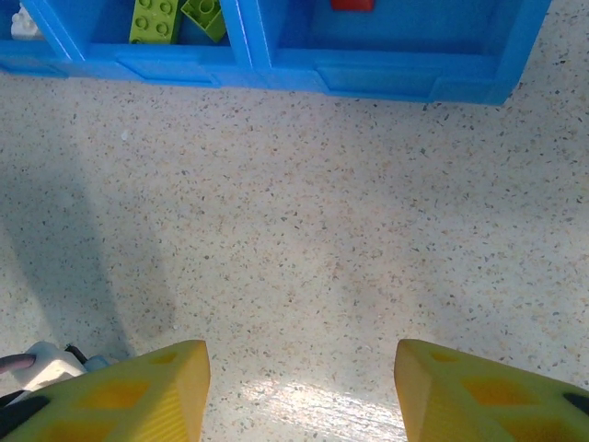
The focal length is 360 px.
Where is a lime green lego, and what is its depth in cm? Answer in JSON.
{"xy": [156, 17], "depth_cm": 28.2}
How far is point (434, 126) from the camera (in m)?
0.250
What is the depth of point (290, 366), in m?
0.263
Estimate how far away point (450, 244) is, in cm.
24.1
